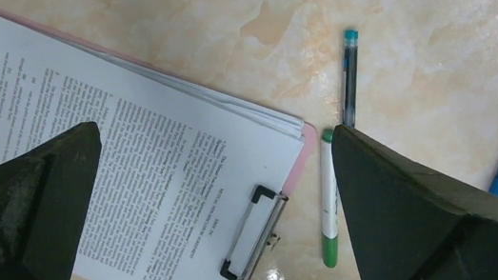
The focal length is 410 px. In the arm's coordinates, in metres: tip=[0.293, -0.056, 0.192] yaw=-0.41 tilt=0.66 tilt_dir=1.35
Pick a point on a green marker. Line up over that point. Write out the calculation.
Green marker: pixel (332, 216)
Spot straight below the gripper: (244, 58)
Gap right in the image: about 0.076 m
Gap up in the image: about -0.129 m
Image right, in the arm's axes = (cos(yaw), sin(yaw)) = (cos(-0.41), sin(-0.41)) = (0.917, -0.399)
Image up, in the arm's axes = (-sin(yaw), cos(yaw)) = (0.399, 0.917)
Move = gap right * image right + gap up * image up = 0.076 * (0.917, -0.399) + (-0.129) * (0.399, 0.917) = (0.018, -0.149) m
Goal = tip + move = (0.293, -0.056) + (0.018, -0.149) = (0.311, -0.205) m
Distance to move = sqrt(0.018^2 + (-0.149)^2) = 0.150 m
Lined up to begin with (within 0.02 m)? 0.150 >= 0.02, so no
